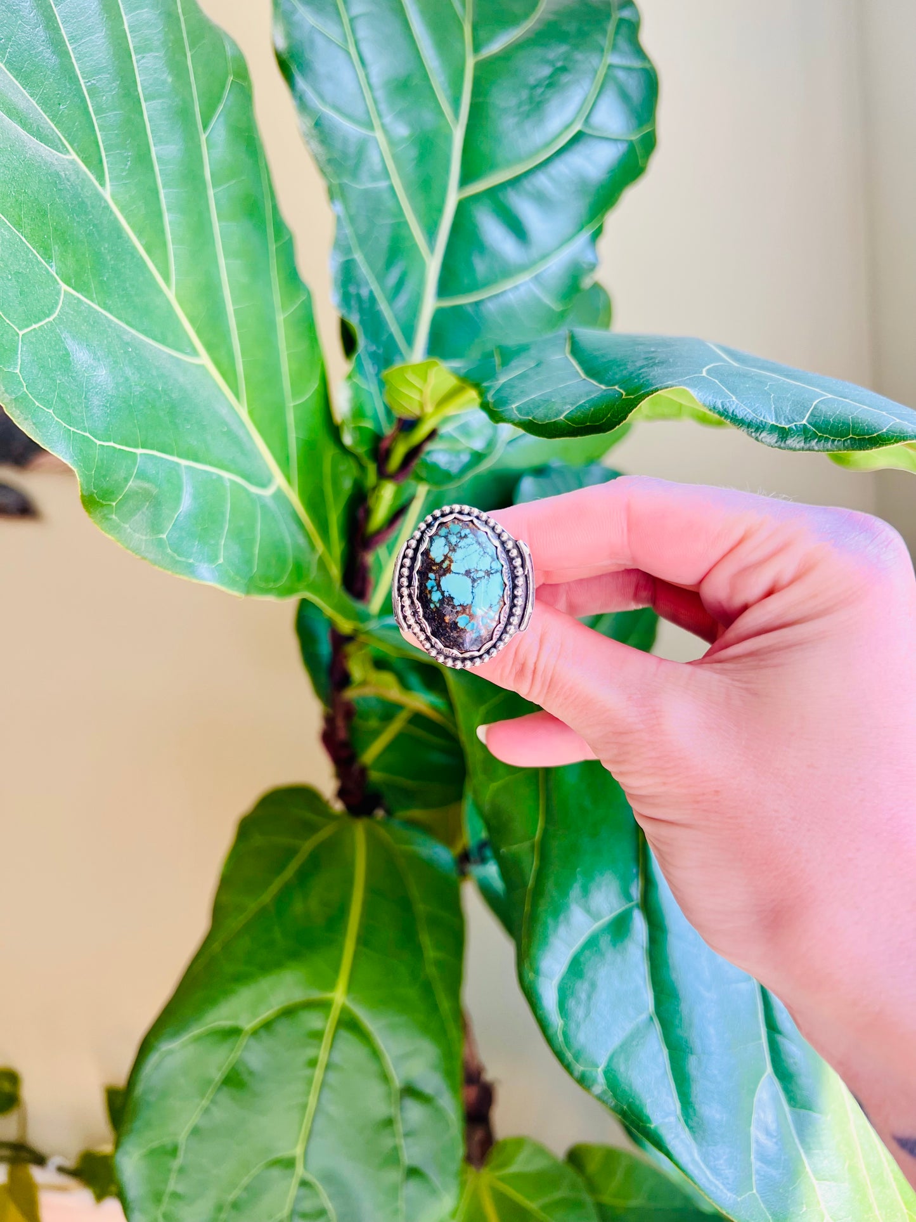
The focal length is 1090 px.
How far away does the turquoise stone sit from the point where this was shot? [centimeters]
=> 18.3 cm
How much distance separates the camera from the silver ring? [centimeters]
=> 18.3 cm
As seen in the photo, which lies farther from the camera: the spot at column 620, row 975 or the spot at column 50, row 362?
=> the spot at column 620, row 975
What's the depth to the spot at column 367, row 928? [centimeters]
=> 25.5 cm
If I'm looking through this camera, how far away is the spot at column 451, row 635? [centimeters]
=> 18.7 cm
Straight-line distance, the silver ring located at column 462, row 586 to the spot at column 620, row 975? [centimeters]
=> 8.6 cm
